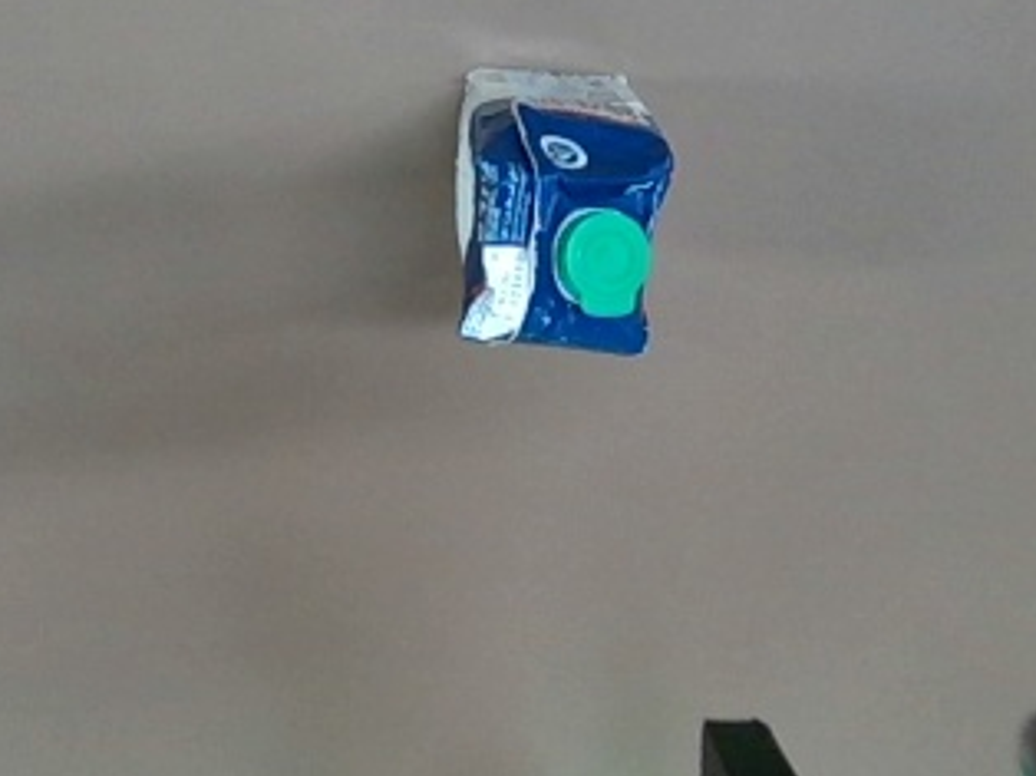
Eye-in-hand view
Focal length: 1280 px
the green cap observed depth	42.2 centimetres
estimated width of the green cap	3.2 centimetres
